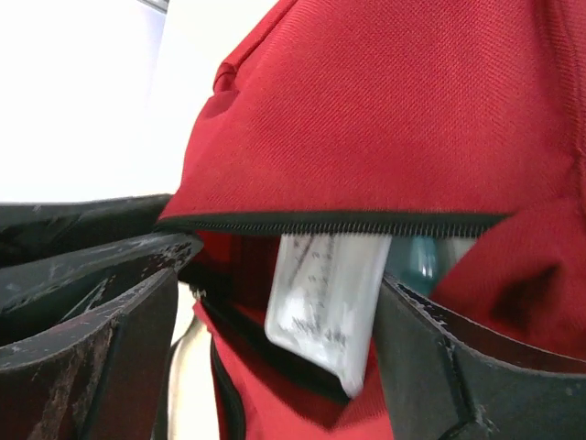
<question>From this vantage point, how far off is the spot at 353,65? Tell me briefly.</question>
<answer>That's 0.140m.</answer>
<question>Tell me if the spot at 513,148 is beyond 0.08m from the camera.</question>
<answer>Yep</answer>
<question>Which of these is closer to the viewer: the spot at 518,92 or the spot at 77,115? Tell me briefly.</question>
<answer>The spot at 518,92 is closest.</answer>
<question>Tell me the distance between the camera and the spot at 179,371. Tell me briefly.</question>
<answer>0.471m.</answer>
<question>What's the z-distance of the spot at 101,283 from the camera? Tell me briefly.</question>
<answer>The depth is 0.142m.</answer>
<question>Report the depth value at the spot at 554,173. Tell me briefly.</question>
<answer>0.120m.</answer>
